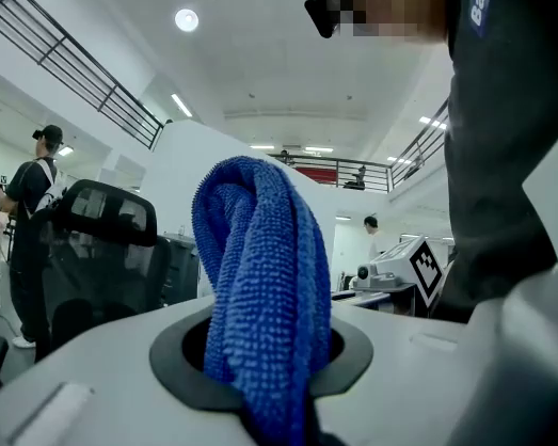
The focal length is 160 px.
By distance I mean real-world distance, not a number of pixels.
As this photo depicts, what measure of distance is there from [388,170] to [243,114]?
4.962 m

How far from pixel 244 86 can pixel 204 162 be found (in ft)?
10.861

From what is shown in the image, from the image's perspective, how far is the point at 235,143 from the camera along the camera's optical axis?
2522mm

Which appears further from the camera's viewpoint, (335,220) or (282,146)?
(282,146)

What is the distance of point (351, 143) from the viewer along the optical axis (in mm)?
5626

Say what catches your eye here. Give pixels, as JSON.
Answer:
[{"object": "bunched blue microfibre cloth", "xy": [259, 298]}]

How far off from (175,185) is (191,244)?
1.542 meters

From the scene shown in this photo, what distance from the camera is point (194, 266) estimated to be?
172.0cm

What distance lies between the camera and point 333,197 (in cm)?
227.7

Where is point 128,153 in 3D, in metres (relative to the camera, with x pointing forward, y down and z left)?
(2.179, -1.376, 2.939)

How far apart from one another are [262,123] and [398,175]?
4.696 meters

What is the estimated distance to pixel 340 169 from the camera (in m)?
4.086

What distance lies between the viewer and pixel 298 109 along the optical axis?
4494 millimetres

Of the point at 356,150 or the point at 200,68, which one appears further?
the point at 356,150

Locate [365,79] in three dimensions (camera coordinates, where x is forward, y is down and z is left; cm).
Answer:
(304.5, -360.7, -236.2)

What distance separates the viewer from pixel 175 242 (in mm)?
1532

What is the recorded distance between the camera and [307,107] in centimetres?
436.1

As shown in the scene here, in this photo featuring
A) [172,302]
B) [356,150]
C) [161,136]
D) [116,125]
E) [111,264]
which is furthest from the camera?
[356,150]
